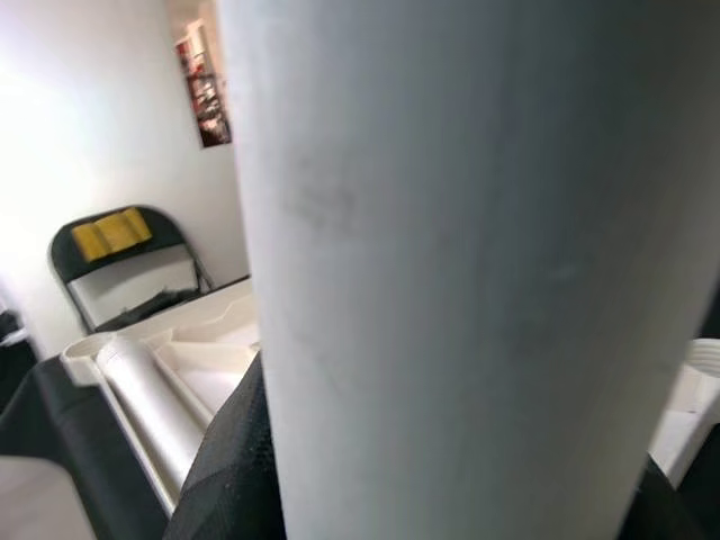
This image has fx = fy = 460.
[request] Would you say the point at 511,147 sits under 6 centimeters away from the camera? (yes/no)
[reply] Yes.
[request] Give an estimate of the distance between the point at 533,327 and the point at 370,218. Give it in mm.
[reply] 21 millimeters.
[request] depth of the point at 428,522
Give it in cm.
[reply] 6.1 centimeters.
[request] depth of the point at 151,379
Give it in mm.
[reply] 443 millimeters.
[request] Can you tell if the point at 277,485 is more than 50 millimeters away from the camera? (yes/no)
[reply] Yes.
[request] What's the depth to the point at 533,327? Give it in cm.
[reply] 4.9 centimeters.
